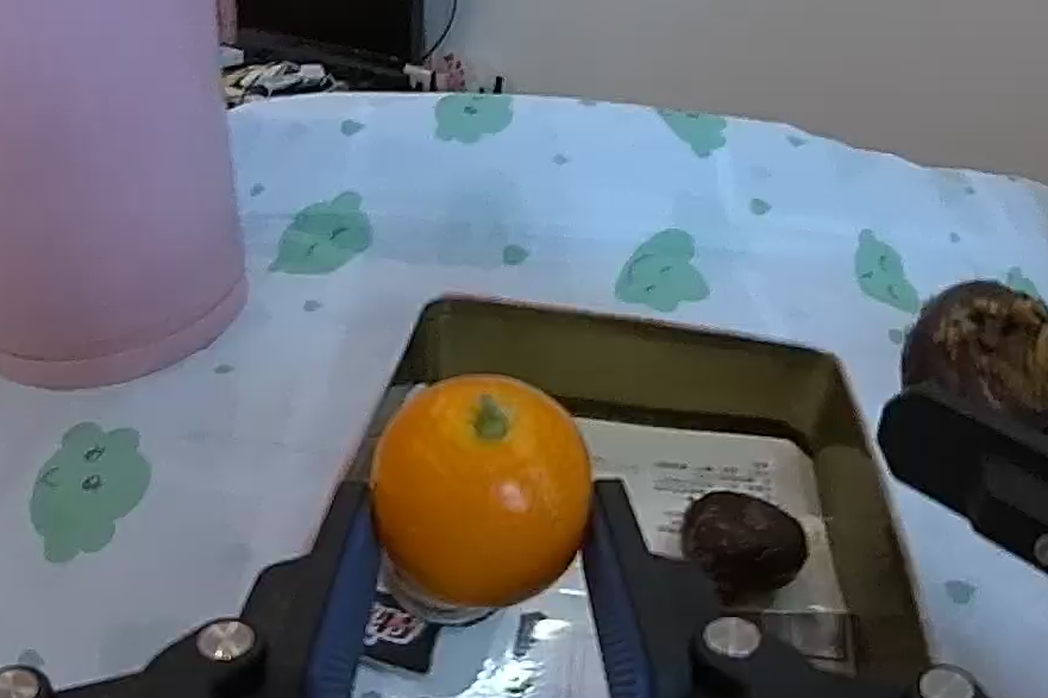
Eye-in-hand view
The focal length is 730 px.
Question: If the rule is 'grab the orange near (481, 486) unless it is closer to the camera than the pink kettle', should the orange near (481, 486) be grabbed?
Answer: no

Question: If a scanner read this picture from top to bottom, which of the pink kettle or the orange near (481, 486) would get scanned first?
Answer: the pink kettle

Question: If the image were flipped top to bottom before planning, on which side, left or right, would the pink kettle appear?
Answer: left

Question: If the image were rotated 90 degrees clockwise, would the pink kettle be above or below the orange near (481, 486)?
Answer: above

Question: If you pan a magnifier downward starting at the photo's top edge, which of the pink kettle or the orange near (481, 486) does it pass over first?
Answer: the pink kettle

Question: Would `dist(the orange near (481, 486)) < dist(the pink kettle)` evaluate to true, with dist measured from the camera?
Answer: yes

